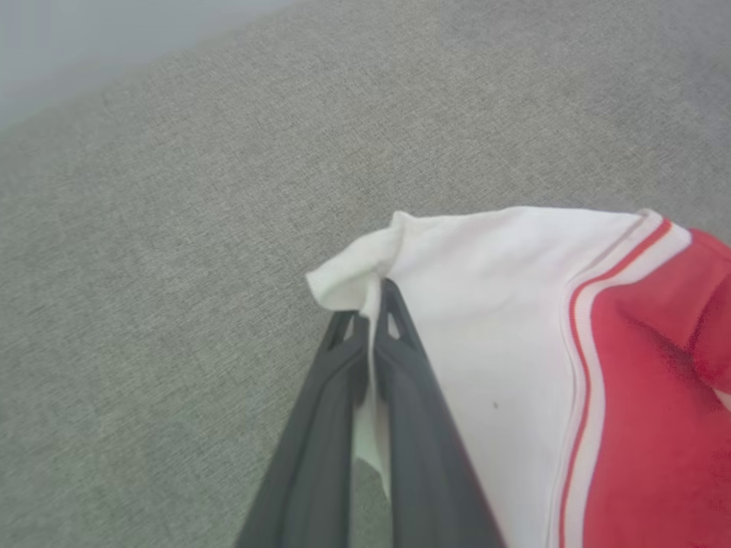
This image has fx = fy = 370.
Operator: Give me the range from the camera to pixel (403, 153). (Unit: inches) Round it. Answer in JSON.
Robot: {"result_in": 8}
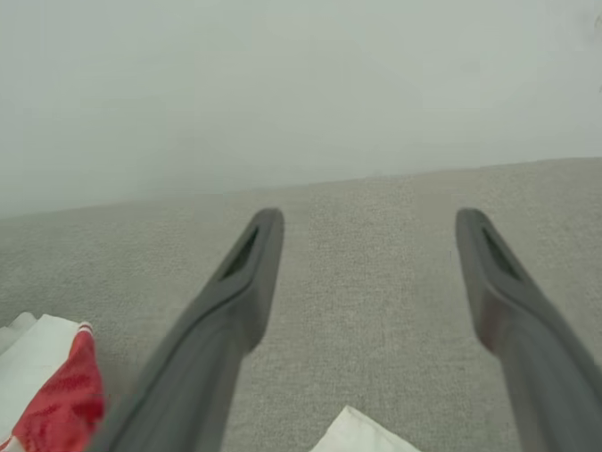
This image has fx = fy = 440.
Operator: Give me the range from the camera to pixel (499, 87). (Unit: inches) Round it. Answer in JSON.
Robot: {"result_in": 23}
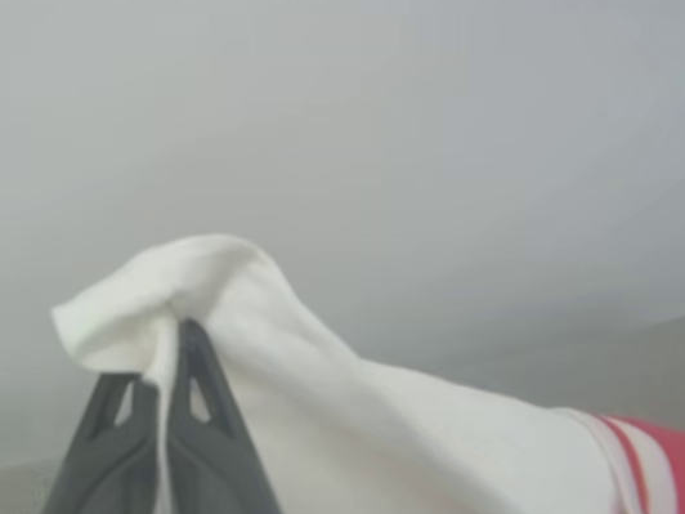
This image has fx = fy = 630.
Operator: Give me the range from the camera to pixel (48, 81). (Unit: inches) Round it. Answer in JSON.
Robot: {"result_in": 15}
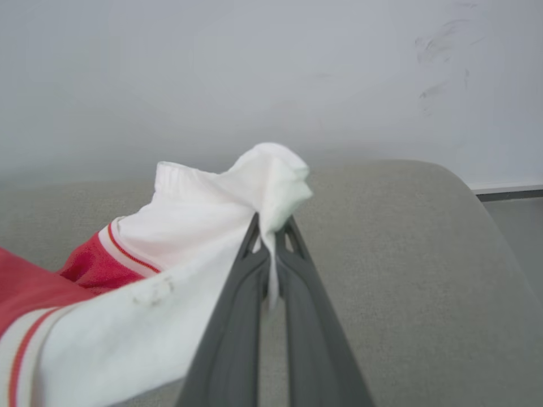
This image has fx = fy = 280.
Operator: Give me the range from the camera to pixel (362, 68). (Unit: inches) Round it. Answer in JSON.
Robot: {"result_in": 19}
